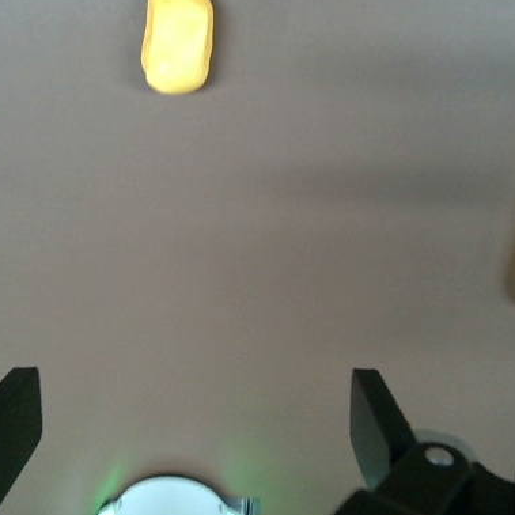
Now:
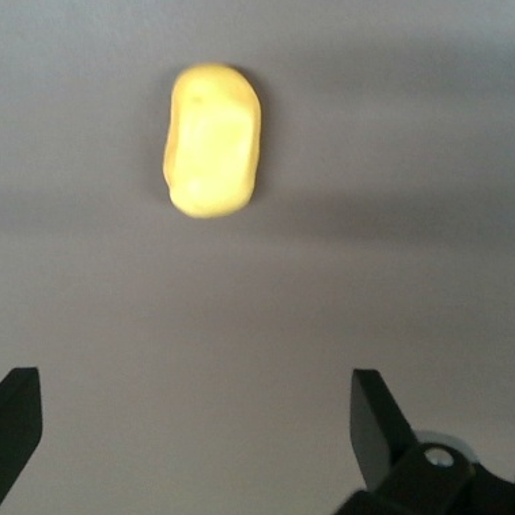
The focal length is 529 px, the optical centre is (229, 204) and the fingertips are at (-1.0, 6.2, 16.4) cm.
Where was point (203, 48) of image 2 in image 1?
out of view
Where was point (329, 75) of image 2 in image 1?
out of view
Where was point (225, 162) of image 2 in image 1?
[187, 48]
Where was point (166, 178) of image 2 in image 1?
[143, 64]
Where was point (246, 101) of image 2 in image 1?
[202, 2]
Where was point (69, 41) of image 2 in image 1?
out of view
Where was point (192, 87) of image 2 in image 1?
out of view
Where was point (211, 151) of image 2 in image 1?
[177, 40]
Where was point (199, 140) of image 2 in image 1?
[168, 31]
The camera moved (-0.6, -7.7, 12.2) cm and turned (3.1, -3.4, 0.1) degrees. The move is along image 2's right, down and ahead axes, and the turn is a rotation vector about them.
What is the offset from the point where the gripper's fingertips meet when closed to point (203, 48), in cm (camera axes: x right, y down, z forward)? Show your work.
Match in image 1: out of view, so can't triangulate
Estimated depth ≈ 33.0 cm
Right of the camera = (x - centre x) · depth / focal length = (203 - 229) · 33.0 / 529 = -1.6 cm
Down from the camera = (y - centre y) · depth / focal length = (48 - 204) · 33.0 / 529 = -9.7 cm
From the fingertips = (right, down, depth) - fingertips = (-1.6, -9.7, 33.0) - (-1.0, 6.2, 16.4) = (-0.6, -15.9, 16.6) cm
If I closed now, would that point be between the fingertips? no
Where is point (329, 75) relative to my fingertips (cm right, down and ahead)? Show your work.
Match in image 1: out of view, so can't triangulate
Estimated depth ≈ 32.8 cm
Right of the camera = (x - centre x) · depth / focal length = (329 - 229) · 32.8 / 529 = 6.2 cm
Down from the camera = (y - centre y) · depth / focal length = (75 - 204) · 32.8 / 529 = -8.0 cm
From the fingertips = (right, down, depth) - fingertips = (6.2, -8.0, 32.8) - (-1.0, 6.2, 16.4) = (7.2, -14.2, 16.4) cm
If I closed now, would that point be between the fingertips? no
